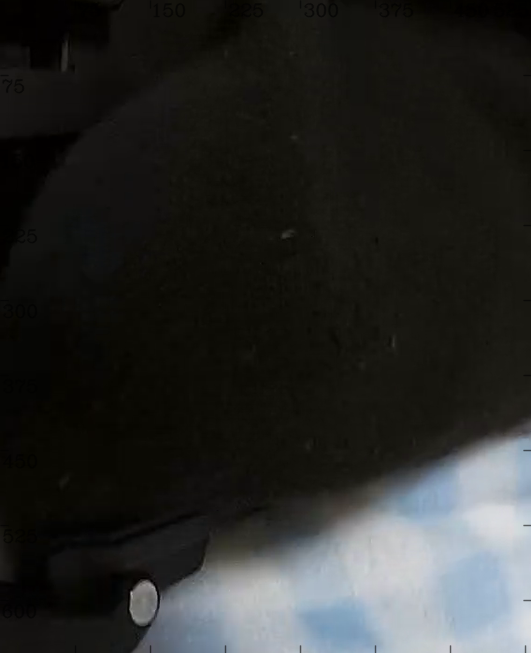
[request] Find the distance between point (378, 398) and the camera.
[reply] 9.0 centimeters.
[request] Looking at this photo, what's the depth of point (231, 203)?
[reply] 7.5 centimeters.
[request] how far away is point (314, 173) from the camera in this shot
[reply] 8.0 centimeters.
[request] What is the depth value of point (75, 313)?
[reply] 7.5 centimeters.
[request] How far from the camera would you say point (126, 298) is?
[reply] 7.4 centimeters.
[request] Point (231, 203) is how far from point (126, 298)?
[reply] 1.8 centimeters.
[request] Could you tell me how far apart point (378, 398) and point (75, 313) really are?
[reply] 4.8 centimeters.
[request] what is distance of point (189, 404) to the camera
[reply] 8.1 centimeters.
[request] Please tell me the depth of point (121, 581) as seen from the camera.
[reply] 8.5 centimeters.
